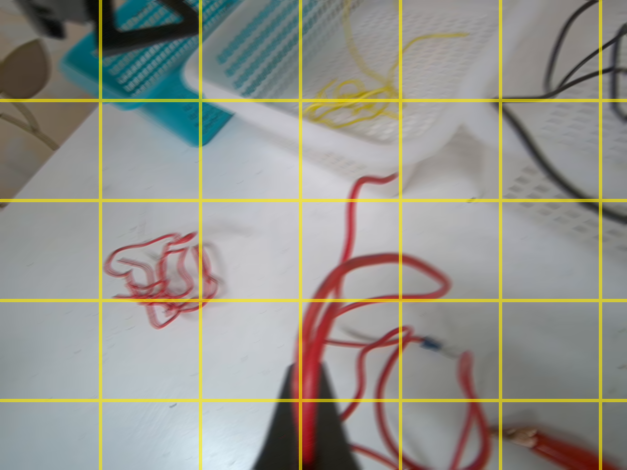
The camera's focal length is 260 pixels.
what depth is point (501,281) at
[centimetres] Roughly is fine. 21 cm
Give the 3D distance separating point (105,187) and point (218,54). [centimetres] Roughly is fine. 26 cm
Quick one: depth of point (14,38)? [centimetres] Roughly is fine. 43 cm
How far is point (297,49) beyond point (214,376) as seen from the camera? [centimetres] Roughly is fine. 10 cm
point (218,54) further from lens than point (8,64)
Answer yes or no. no
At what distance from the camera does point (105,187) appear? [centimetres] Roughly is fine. 38 cm
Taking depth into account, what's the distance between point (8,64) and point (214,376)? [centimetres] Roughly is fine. 62 cm
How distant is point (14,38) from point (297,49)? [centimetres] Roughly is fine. 51 cm
